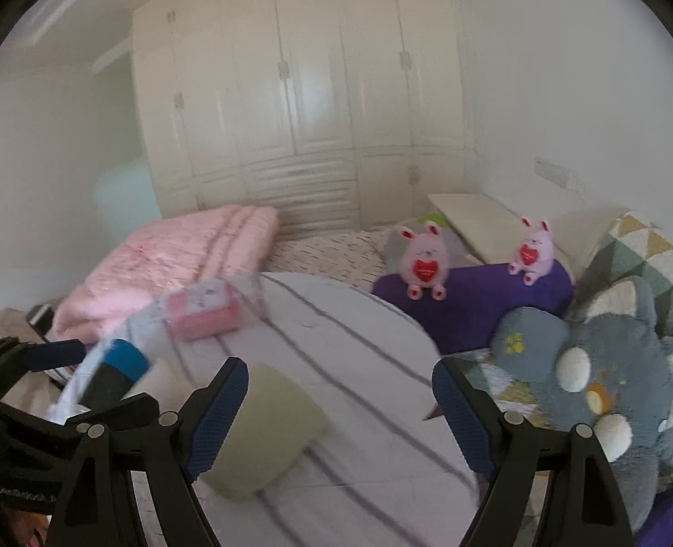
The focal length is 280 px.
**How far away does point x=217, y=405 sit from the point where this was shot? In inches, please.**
3.2 inches

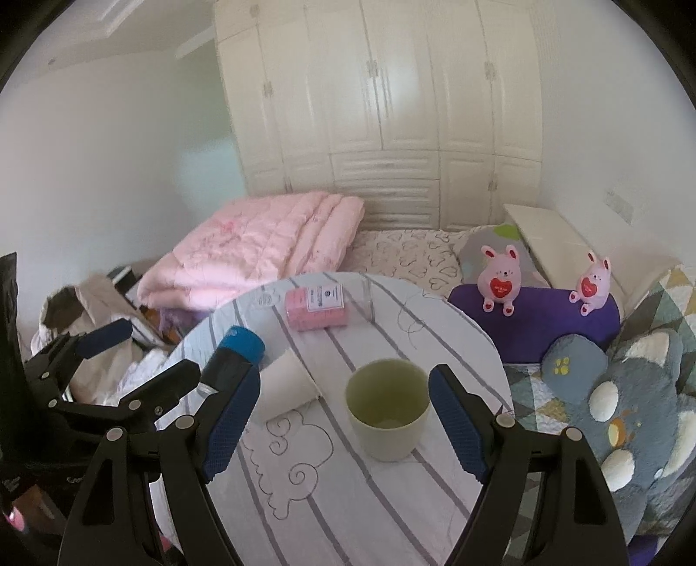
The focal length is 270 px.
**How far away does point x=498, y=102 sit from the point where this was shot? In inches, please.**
46.7 inches

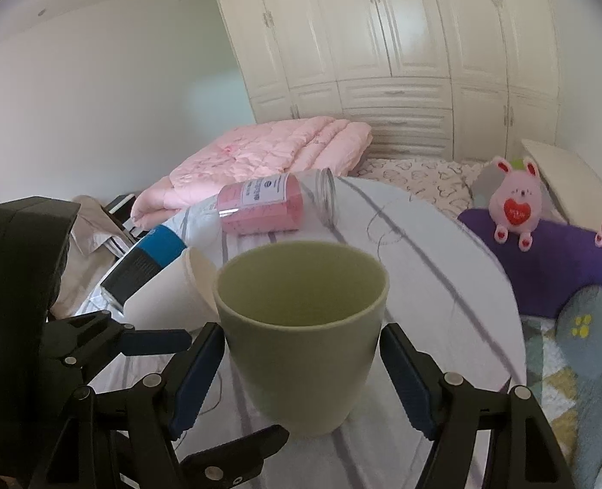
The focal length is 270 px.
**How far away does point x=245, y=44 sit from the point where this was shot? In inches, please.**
64.9 inches

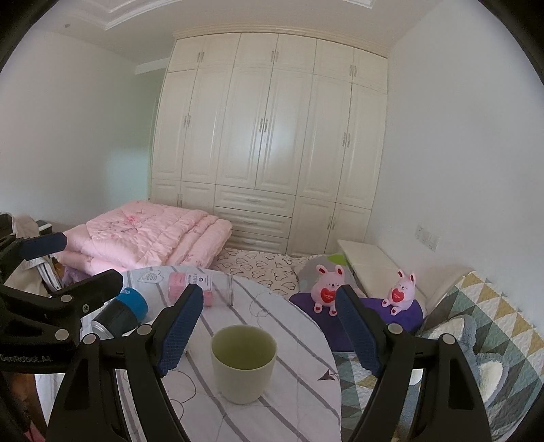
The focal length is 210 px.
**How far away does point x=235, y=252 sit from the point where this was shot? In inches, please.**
64.3 inches

